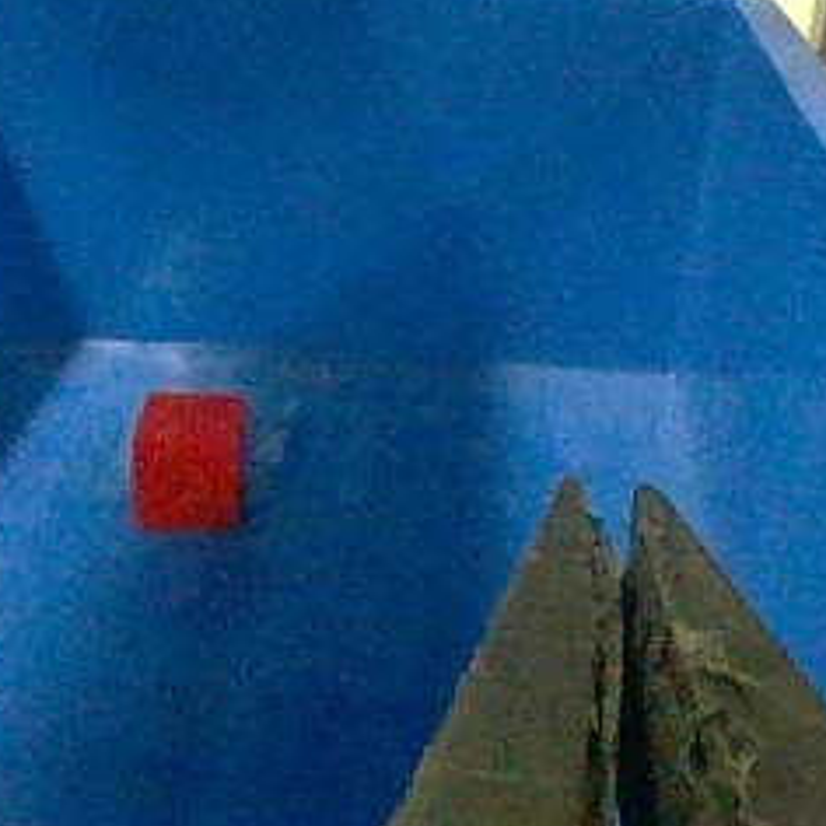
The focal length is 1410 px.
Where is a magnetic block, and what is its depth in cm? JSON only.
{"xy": [187, 456], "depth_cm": 47.1}
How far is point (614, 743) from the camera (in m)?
0.087
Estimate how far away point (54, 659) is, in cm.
42.3
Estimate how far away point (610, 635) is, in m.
0.082
